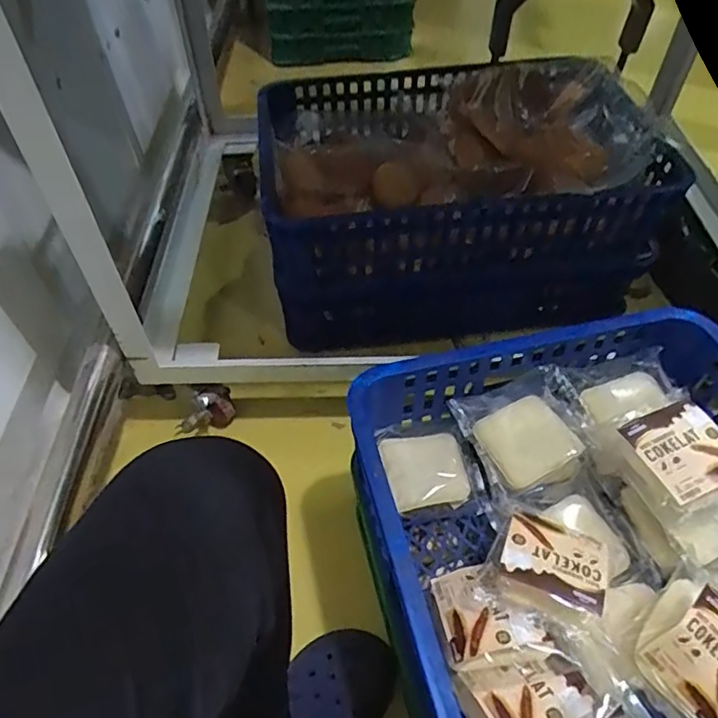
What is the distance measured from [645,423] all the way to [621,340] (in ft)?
0.364

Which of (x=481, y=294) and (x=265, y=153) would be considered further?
(x=481, y=294)

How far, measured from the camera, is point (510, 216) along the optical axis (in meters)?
0.794

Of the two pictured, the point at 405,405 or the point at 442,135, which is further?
the point at 442,135

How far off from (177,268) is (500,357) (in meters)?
0.542

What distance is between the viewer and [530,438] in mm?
618

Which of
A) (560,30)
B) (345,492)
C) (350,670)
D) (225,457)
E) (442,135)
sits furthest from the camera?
(560,30)

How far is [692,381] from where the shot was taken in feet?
2.050

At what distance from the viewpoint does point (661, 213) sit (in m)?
0.808

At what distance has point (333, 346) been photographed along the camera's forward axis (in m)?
0.961

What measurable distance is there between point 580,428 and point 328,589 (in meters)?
0.403

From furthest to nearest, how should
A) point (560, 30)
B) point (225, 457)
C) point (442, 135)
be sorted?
1. point (560, 30)
2. point (442, 135)
3. point (225, 457)

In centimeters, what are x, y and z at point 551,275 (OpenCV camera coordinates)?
(30.8, -13.4, 91.6)

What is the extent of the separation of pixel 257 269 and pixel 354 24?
2.859 feet

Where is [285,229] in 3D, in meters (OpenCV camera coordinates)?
(-0.102, -0.179, 0.783)

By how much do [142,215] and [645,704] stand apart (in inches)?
35.57

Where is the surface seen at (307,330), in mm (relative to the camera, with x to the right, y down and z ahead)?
(-83, -46, 914)

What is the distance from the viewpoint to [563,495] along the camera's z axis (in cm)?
63.9

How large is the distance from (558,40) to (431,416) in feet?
3.870

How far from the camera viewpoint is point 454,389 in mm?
636

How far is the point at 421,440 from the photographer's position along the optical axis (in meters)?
0.670

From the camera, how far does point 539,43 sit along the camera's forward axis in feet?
4.625

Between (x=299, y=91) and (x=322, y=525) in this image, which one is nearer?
(x=322, y=525)
